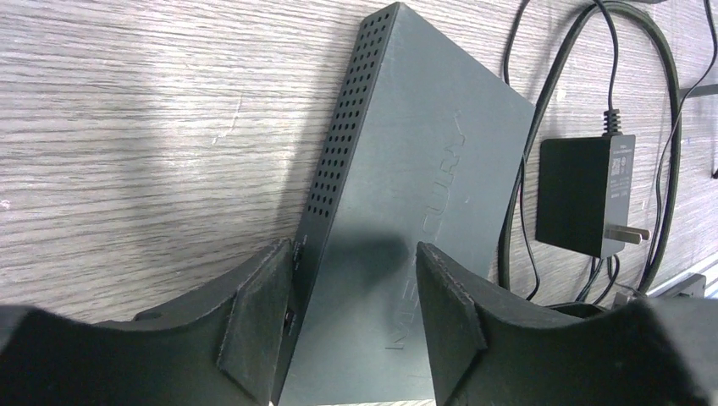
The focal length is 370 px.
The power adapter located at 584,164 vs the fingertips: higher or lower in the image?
Higher.
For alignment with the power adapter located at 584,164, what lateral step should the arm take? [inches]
5.4 inches to the right.
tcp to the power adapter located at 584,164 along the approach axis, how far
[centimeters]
Approximately 7.6 centimeters.
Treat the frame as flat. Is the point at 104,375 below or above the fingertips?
Below.
